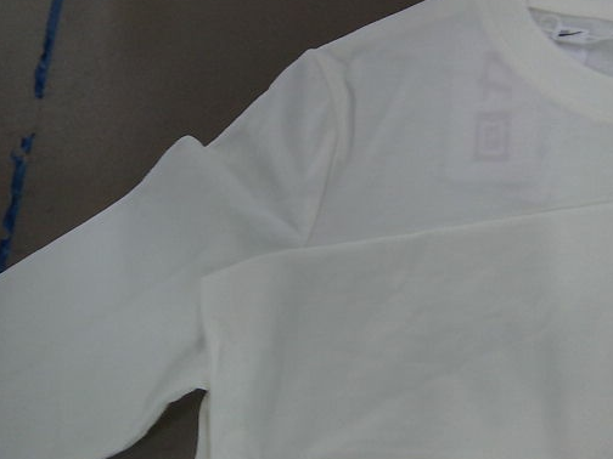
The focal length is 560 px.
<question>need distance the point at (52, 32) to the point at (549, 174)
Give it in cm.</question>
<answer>36.3</answer>
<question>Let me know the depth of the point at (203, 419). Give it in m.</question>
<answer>0.321</answer>
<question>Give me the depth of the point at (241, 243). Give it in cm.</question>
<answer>34.1</answer>
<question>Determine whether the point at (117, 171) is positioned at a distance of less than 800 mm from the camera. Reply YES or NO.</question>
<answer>YES.</answer>
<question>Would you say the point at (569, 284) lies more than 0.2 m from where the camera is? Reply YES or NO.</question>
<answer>YES.</answer>
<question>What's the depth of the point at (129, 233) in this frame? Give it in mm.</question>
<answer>363</answer>
